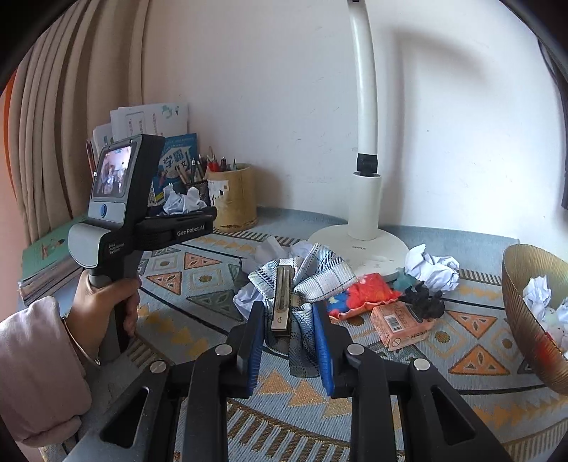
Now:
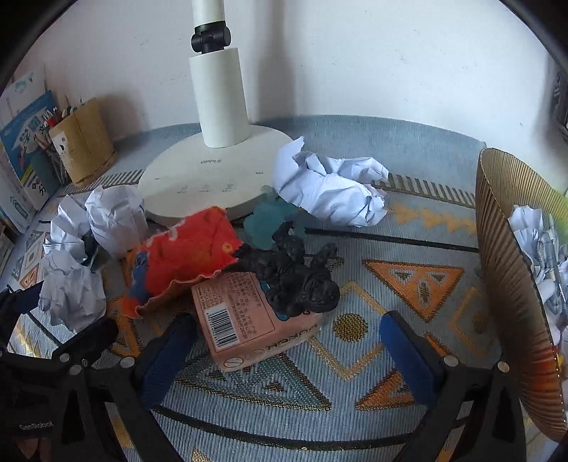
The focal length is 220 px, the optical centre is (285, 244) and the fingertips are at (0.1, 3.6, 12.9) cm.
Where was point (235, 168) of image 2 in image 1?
[376, 255]
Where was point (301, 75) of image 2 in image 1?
[408, 197]
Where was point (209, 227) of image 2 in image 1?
[379, 282]
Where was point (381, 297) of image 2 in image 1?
[455, 326]
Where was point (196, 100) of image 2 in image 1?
[351, 205]
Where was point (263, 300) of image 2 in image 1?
[410, 315]
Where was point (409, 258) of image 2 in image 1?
[467, 311]
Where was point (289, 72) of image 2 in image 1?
[400, 194]
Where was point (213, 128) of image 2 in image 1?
[360, 226]
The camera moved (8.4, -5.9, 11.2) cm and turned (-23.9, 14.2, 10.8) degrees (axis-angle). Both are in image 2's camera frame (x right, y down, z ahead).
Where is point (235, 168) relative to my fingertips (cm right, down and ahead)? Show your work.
In image 1: (376, 255)
Lens distortion: too large to triangulate
Depth ≈ 17.3 cm
Right of the camera ≈ -4.3 cm
Down from the camera ≈ -6.4 cm
From the fingertips = (right, down, depth) - fingertips = (-4.3, -6.4, 17.3) - (0.1, 3.6, 12.9) = (-4.4, -10.0, 4.4) cm
Would the fingertips close on that exact spot? no
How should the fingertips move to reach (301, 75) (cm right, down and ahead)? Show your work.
In image 1: (408, 197)
Lens distortion: too large to triangulate
Depth ≈ 19.4 cm
Right of the camera ≈ 1.8 cm
Down from the camera ≈ -19.1 cm
From the fingertips = (right, down, depth) - fingertips = (1.8, -19.1, 19.4) - (0.1, 3.6, 12.9) = (1.7, -22.7, 6.5) cm
Would the fingertips close on that exact spot? no
